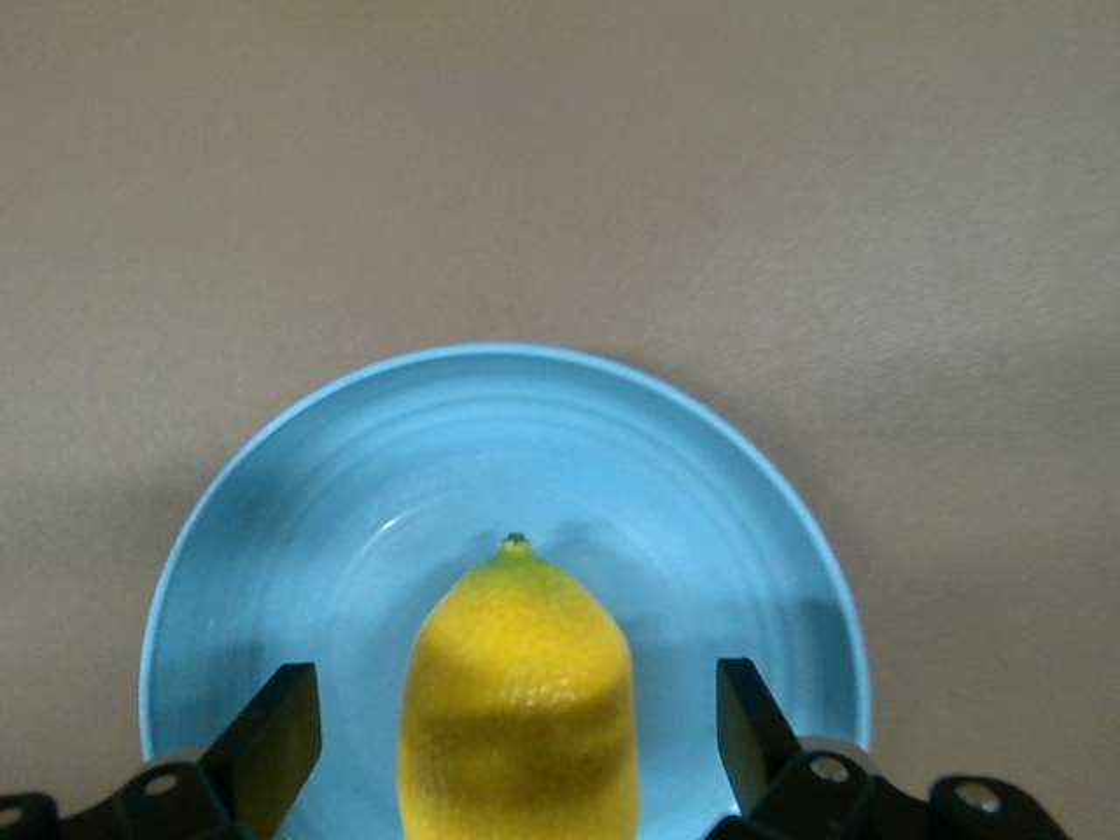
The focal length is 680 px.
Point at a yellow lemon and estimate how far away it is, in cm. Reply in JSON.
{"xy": [520, 702], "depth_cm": 14.8}
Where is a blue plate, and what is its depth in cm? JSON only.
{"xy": [317, 508], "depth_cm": 19.6}
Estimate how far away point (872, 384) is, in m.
0.201
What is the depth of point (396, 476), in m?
0.198
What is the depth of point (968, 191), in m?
0.199
